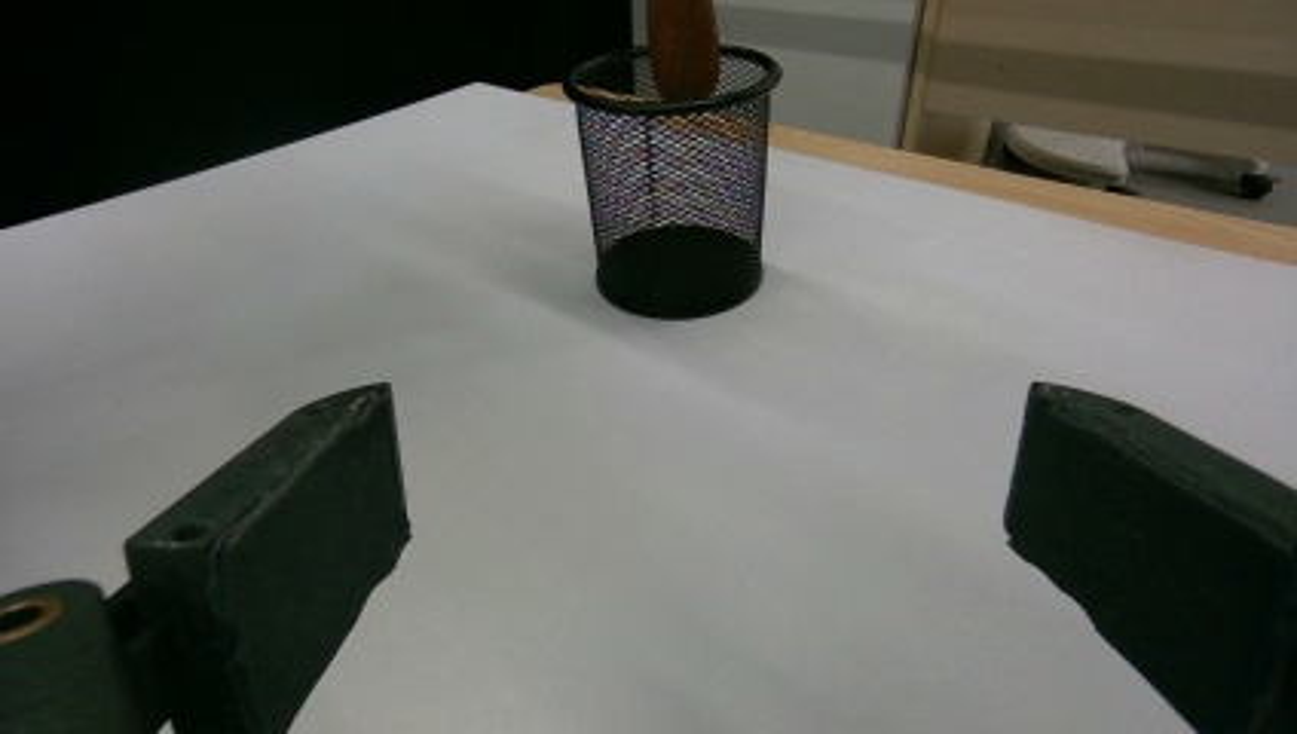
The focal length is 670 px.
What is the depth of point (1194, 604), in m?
0.066
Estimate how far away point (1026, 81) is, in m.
1.249
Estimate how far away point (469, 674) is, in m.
0.176
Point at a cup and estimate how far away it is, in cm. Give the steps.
Pixel: (674, 175)
Edge pixels: (585, 185), (766, 180)
Apparent size = √((766 − 585)² + (185 − 180)²) = 181 px
Physical size ≈ 7.8 cm
Depth = focal length × physical size / apparent size = 670 × 7.8 / 181 = 28.9 cm
